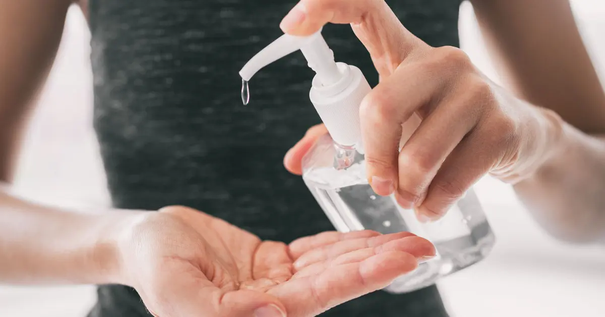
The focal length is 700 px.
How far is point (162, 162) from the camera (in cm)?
50.6
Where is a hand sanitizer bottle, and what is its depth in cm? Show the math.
Position in the image: (350, 175)
Endpoints: (270, 44), (451, 271)
Span in the image = √((451 − 270)² + (271 − 44)²) = 290 px
Physical span ≈ 16.7 cm
Depth = focal length × physical span / span in the image = 700 × 16.7 / 290 = 40.3 cm
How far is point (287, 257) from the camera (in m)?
0.412
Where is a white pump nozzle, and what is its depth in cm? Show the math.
Position in the image: (325, 84)
Endpoints: (276, 39), (362, 146)
Span in the image = √((362 − 276)² + (146 − 39)²) = 137 px
Physical span ≈ 6.5 cm
Depth = focal length × physical span / span in the image = 700 × 6.5 / 137 = 33.2 cm
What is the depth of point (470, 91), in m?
0.318
